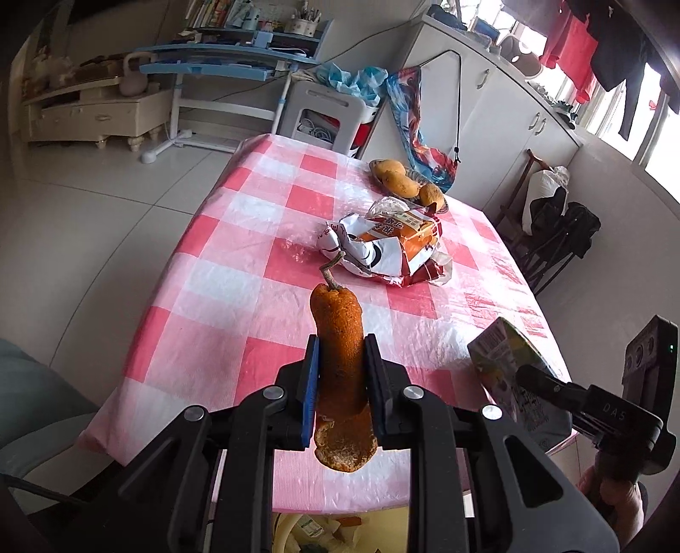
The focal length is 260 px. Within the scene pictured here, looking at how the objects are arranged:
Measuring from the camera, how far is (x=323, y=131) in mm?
1059

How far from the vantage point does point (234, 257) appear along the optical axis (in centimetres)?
20.2

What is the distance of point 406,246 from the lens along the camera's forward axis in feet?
0.784

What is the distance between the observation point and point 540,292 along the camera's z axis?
1.070 m

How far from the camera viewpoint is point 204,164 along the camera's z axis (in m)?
1.055

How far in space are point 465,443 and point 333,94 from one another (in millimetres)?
1181

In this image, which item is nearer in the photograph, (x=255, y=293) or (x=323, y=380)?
(x=323, y=380)

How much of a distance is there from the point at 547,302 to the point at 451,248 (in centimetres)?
117.9

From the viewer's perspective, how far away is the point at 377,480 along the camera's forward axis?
122 millimetres

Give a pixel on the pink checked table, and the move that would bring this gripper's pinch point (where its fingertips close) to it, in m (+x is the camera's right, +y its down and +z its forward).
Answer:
(238, 238), offset (-0.088, -0.068, 0.087)

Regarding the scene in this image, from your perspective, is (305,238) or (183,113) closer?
(305,238)

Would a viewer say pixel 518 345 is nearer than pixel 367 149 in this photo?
Yes

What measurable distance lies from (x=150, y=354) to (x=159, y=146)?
1.369m

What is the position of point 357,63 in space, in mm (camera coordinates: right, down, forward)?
(97, -1079, 998)

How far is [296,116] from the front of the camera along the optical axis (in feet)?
3.356

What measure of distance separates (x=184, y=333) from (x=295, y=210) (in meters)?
0.180

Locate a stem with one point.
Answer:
[330, 278]

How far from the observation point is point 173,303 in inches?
6.01

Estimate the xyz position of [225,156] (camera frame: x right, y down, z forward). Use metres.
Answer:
(-0.584, -0.619, 1.162)
